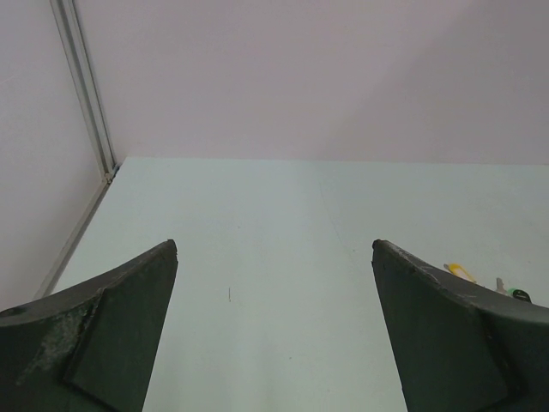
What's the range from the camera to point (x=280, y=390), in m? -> 0.379 metres.
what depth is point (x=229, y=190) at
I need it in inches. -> 27.0 inches.
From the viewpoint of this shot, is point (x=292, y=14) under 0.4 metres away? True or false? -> False.
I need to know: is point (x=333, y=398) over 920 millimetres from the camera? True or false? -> False.
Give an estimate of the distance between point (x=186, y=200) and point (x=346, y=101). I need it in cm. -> 39.8 centimetres.
